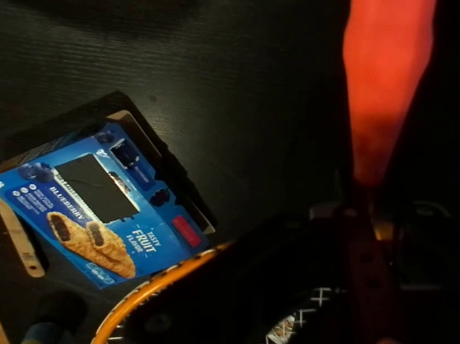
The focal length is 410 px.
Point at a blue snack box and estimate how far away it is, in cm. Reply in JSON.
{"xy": [79, 185], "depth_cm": 44.0}
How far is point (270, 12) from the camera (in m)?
0.38
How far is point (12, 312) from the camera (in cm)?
63.5
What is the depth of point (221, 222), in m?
0.54
